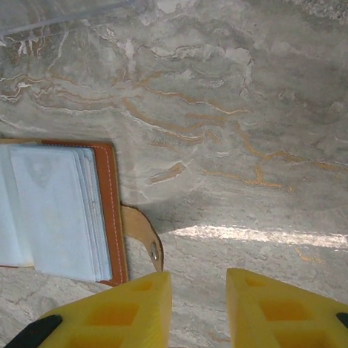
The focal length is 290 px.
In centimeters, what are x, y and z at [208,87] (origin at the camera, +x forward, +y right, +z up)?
(14.6, 1.7, 4.4)

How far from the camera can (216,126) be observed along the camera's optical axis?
5.90 inches

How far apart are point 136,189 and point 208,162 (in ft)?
0.168

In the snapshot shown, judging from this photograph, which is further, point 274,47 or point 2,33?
point 2,33

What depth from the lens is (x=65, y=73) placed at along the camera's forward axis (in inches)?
7.12

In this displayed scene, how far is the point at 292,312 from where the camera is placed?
69 millimetres

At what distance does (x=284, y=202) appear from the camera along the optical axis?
0.479 ft

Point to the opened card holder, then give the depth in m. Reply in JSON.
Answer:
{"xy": [109, 218], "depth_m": 0.192}

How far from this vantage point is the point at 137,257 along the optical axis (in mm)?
199

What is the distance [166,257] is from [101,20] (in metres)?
0.145

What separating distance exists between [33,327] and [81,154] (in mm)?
130

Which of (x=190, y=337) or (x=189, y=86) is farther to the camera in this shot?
(x=190, y=337)

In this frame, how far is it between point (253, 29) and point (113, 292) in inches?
4.82

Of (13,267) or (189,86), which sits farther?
(13,267)

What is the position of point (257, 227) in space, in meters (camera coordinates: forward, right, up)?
(0.156, 0.046, -0.029)

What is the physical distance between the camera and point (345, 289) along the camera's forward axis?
0.474ft

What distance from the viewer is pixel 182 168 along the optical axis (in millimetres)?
165

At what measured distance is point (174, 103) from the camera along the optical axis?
0.156 metres
